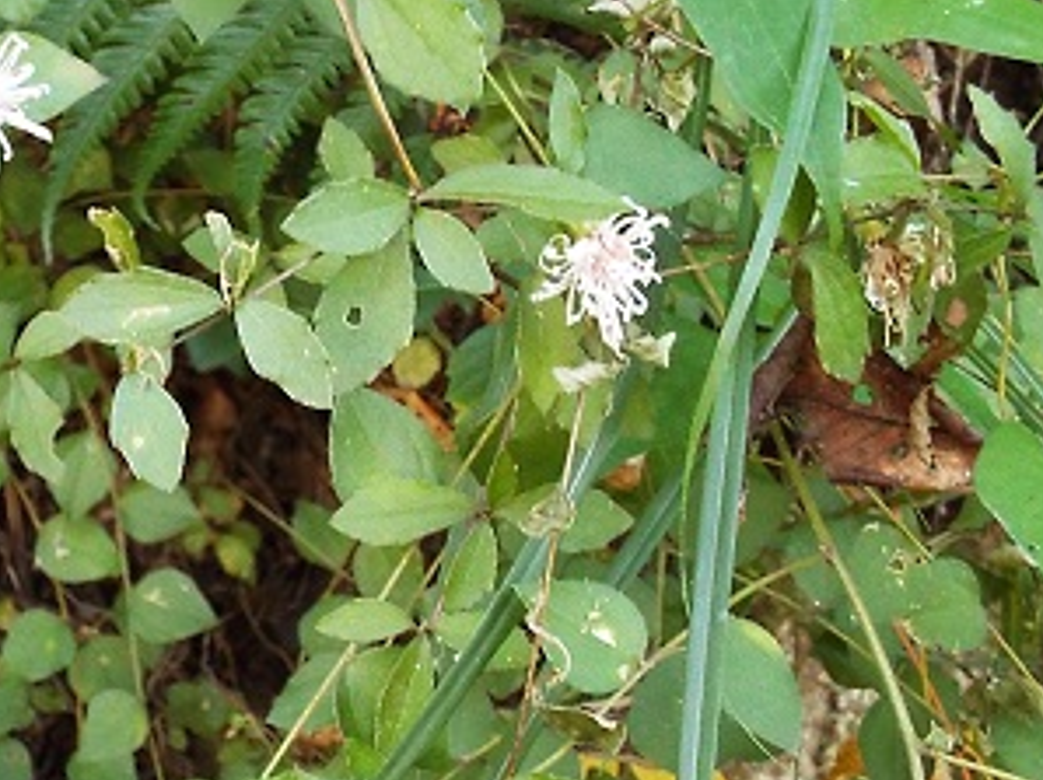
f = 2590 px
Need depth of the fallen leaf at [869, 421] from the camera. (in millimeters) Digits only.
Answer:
585
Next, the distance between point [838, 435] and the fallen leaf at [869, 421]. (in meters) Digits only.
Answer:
0.008
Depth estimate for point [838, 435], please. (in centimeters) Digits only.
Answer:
58.8
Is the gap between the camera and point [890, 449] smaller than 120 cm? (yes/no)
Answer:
yes
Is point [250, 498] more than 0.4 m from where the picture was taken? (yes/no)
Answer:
yes
